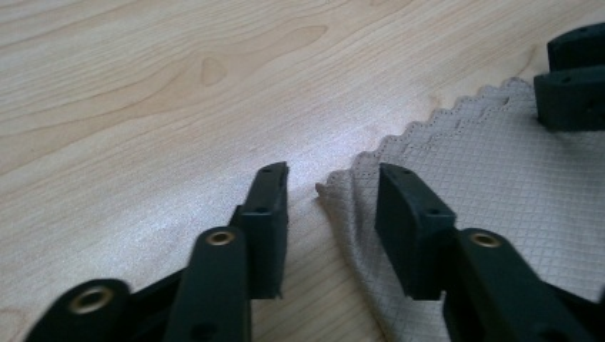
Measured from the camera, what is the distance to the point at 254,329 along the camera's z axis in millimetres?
97

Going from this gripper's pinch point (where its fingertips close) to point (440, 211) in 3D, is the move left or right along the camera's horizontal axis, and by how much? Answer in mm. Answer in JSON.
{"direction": "right", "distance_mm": 21}

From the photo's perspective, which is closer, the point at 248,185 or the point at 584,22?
the point at 248,185

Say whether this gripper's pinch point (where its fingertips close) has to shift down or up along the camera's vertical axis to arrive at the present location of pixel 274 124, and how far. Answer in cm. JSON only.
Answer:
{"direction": "up", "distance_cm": 2.6}

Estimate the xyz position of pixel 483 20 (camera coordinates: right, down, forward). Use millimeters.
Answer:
(92, -77, 157)

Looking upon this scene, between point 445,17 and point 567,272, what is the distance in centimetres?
12.5

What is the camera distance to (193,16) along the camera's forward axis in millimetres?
147

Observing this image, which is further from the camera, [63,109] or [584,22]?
[584,22]

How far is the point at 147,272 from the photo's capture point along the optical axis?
10.2 centimetres

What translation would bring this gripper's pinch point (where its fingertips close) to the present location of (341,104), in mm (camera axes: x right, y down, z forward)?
(7, -36, 18)

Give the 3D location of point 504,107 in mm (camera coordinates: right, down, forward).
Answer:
(89, -28, 136)

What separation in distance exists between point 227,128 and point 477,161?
101mm

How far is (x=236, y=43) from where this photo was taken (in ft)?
0.465

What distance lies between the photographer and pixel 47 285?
0.098 meters

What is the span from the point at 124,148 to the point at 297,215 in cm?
7.1

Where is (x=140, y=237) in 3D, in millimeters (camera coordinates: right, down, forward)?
(-56, 23, 106)

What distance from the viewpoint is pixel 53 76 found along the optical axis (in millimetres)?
129

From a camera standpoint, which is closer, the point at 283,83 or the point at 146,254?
the point at 146,254

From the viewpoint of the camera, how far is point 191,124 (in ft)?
0.407

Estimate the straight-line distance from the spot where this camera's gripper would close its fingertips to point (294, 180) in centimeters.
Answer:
1.4

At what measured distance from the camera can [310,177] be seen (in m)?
0.118

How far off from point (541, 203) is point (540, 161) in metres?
0.018

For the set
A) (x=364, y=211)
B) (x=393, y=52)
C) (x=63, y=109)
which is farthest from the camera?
(x=393, y=52)

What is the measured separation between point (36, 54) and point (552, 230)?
22.2cm

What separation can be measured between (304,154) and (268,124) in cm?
1.9

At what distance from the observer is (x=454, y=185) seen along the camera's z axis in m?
0.116

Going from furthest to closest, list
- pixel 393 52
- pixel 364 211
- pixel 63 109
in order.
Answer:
pixel 393 52, pixel 63 109, pixel 364 211
